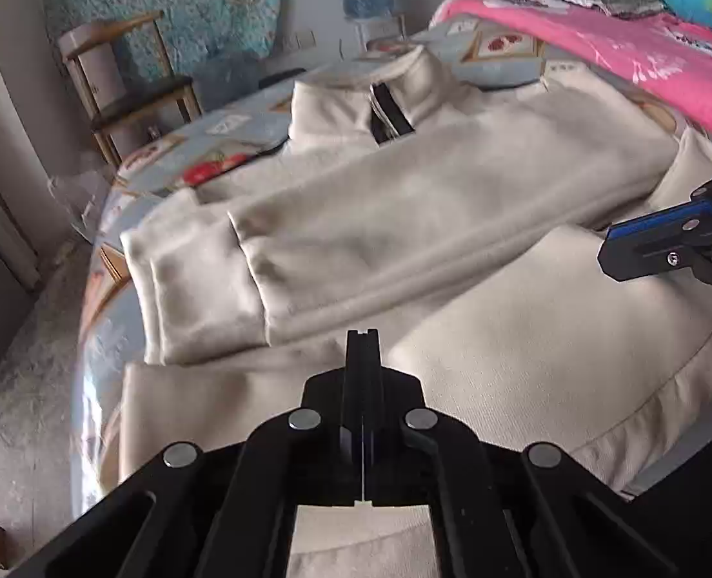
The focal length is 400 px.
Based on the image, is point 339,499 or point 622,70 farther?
point 622,70

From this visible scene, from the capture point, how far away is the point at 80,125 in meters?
1.426

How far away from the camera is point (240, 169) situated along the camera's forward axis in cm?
36.3

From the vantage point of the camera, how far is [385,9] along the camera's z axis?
5.113ft

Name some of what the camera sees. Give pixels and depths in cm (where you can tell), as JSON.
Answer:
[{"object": "cream zip-up jacket", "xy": [423, 222], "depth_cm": 25.2}, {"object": "wooden chair", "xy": [127, 93]}, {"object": "patterned blue sheet", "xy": [153, 158], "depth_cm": 48.2}]

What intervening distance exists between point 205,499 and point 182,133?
22.97 inches

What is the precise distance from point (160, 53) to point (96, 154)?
1.851 feet

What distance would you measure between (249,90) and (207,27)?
1.344 ft

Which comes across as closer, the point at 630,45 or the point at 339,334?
the point at 339,334

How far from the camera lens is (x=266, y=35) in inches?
63.06

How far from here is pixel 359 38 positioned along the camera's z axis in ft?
5.340

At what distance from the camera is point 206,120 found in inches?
21.49

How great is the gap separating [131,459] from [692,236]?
0.776 ft

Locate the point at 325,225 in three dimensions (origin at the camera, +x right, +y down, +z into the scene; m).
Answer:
(-0.021, -0.044, 0.272)

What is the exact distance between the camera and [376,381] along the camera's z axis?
0.322 feet

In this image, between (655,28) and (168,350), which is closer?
(168,350)

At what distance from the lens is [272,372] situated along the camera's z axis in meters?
0.190

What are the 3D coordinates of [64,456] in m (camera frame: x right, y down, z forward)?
(-0.684, 0.421, 0.686)
